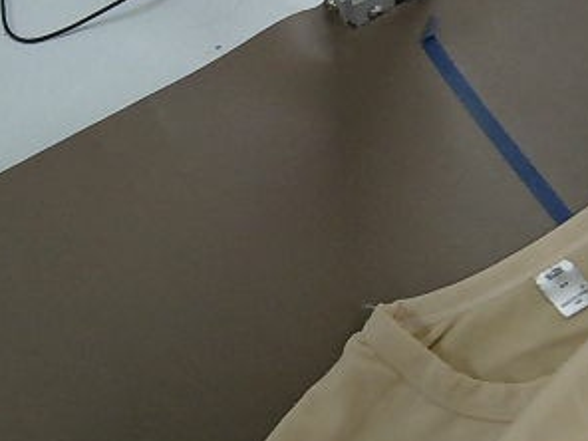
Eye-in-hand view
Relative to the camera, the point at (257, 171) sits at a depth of 518 millimetres.
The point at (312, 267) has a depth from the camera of 488 millimetres.
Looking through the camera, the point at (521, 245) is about 477 millimetres away.
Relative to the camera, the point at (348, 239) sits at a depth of 492 millimetres.
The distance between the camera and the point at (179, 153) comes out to 531 millimetres.
